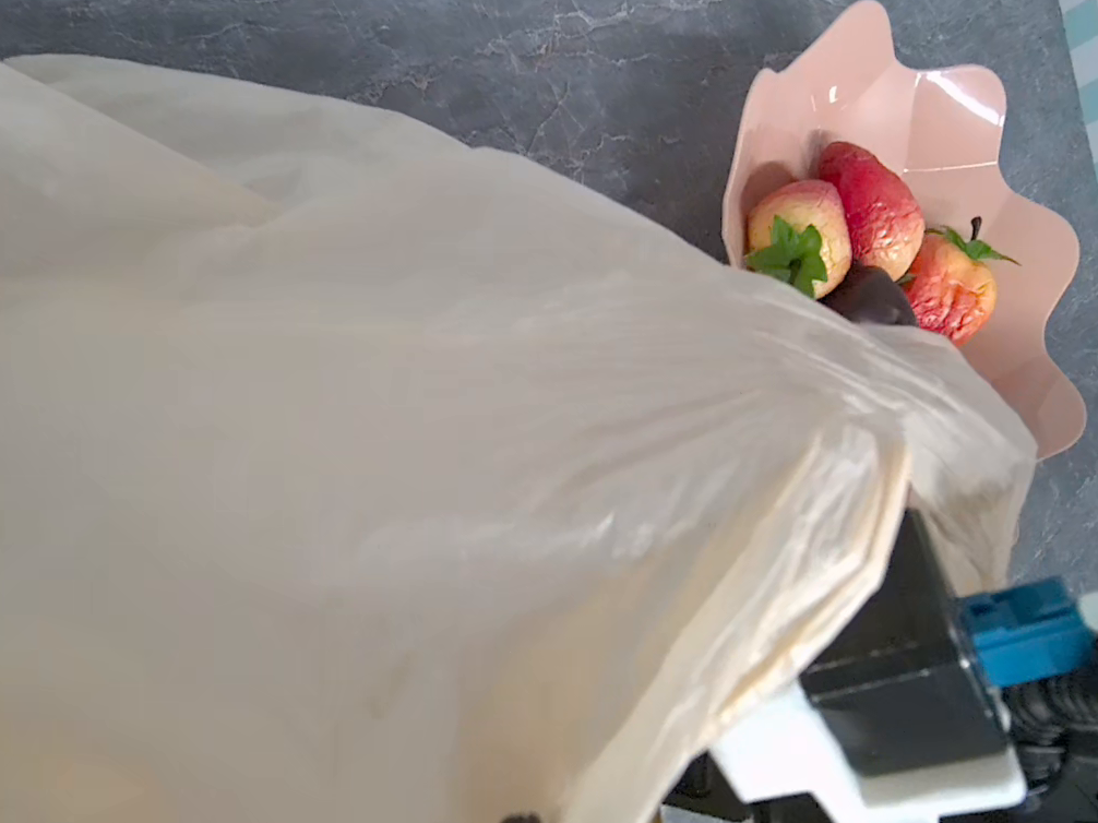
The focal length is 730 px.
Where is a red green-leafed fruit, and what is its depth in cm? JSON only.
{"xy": [881, 209], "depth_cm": 36.5}
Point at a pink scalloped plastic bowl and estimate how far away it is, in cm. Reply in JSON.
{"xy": [925, 118], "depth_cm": 40.4}
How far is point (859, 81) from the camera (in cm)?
38.3
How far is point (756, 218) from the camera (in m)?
0.344
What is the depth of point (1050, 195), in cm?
54.1
